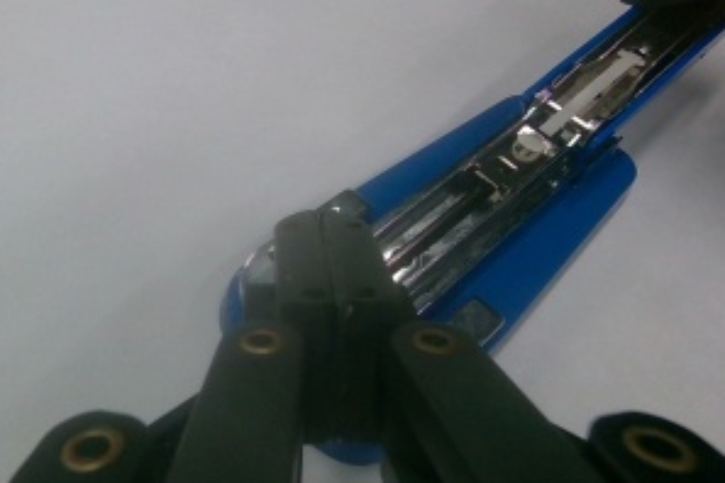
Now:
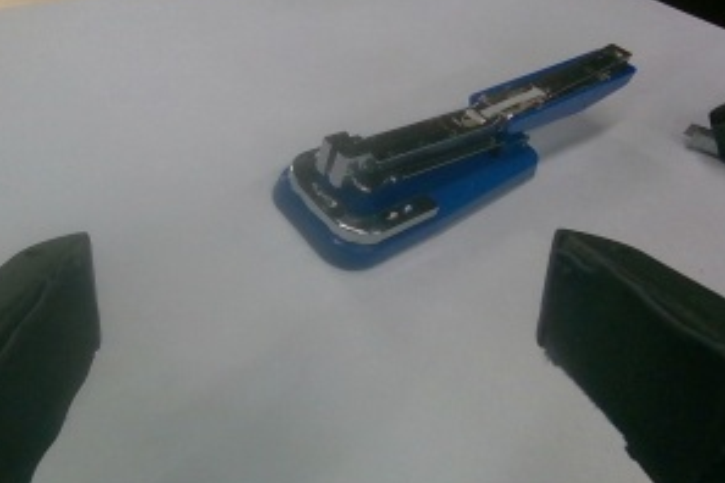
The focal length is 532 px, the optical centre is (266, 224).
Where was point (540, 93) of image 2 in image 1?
[634, 62]
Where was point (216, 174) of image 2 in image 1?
[134, 295]
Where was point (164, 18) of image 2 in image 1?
[46, 11]
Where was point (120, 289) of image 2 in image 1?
out of view
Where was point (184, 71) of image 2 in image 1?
[77, 102]
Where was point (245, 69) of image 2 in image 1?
[169, 80]
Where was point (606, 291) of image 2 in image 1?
on the gripper
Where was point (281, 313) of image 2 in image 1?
out of view
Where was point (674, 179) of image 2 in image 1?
out of view
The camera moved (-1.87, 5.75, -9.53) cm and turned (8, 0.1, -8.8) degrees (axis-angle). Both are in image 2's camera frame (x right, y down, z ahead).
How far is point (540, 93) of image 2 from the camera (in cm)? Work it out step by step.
Match in image 1: (634, 62)
Lens distortion: small
Without the rotation = (634, 62) rotated by (-8, -0.1, 8.8) degrees = (638, 196)
Parallax in y = 196 - 93 = 103 px
Pixels from centre = 196 - 224 = -28 px
Depth = (focal length * move down - pixels from centre * move ahead) / parallax = (532 * 5.75 - (-28) * (-9.53)) / 103 = (3059 - 266.84) / 103 = 2792.16 / 103 = 27.1 cm
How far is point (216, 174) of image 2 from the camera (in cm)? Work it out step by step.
Match in image 1: (134, 295)
Lens distortion: small
Without the rotation = (134, 295) rotated by (-8, -0.1, 8.8) degrees = (114, 350)
Parallax in y = 350 - 174 = 176 px
Pixels from centre = 350 - 224 = 126 px
Depth = (focal length * move down - pixels from centre * move ahead) / parallax = (532 * 5.75 - 126 * (-9.53)) / 176 = (3059 - (-1200.78)) / 176 = 4259.78 / 176 = 24.2 cm
